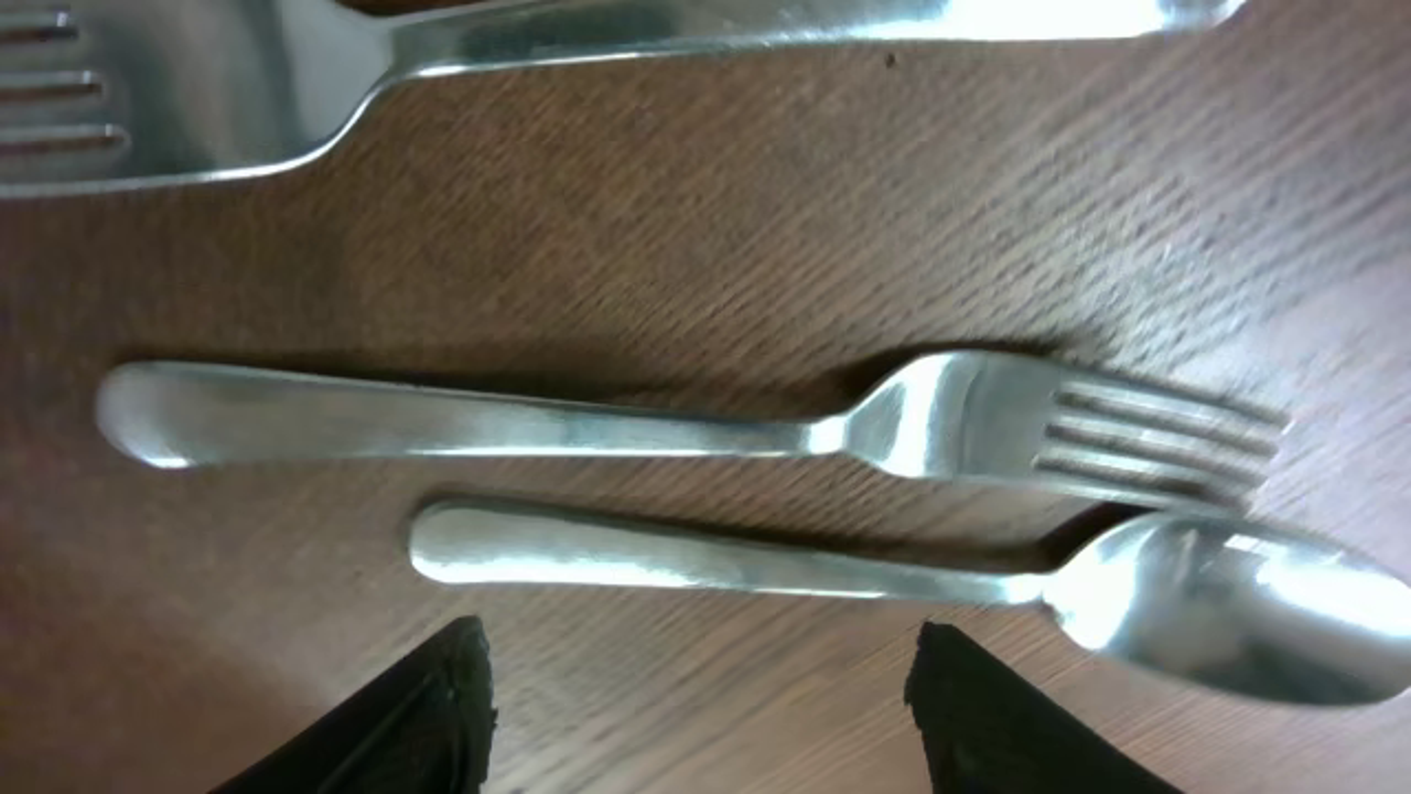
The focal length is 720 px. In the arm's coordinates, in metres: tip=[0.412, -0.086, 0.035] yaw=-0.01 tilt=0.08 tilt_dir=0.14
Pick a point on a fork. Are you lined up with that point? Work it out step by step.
Fork: pixel (660, 420)
Spot straight below the gripper: (682, 487)
Offset right in the image ≈ -0.003 m
Offset up in the image ≈ 0.015 m
Image right, in the arm's axes = (cos(yaw), sin(yaw)) = (cos(-0.01), sin(-0.01)) = (1.000, -0.010)
Image up, in the arm's axes = (-sin(yaw), cos(yaw)) = (0.010, 1.000)
Move = offset right × image right + offset up × image up = -0.003 × (1.000, -0.010) + 0.015 × (0.010, 1.000) = (-0.003, 0.015) m
Target = tip + move = (0.412, -0.086) + (-0.003, 0.015) = (0.409, -0.071) m
Distance to move = √((-0.003)² + 0.015²) = 0.015 m
Lined up (within 0.02 m)? 0.015 < 0.02, so yes
